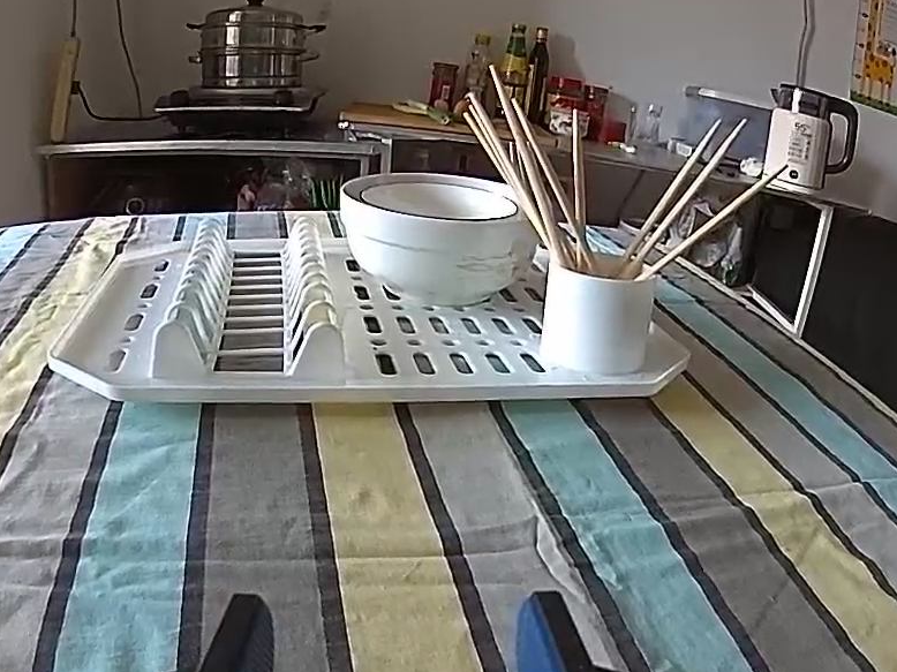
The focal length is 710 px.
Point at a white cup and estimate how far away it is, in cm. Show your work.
Pixel: (596, 319)
Opposite edges: (543, 316), (649, 328)
Apparent size = √((649 − 543)² + (328 − 316)²) = 107 px
Real size ≈ 6.5 cm
Distance from the camera = focal length × real size ÷ apparent size = 710 × 6.5 ÷ 107 = 43.1 cm
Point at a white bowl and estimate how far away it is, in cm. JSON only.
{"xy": [443, 241], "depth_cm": 44.9}
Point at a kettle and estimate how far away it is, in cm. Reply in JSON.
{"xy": [801, 158], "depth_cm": 126.6}
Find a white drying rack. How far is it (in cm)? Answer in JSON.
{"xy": [238, 319], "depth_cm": 45.8}
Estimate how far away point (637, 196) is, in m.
1.766
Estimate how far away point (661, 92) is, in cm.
160.7
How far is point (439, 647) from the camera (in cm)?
23.7
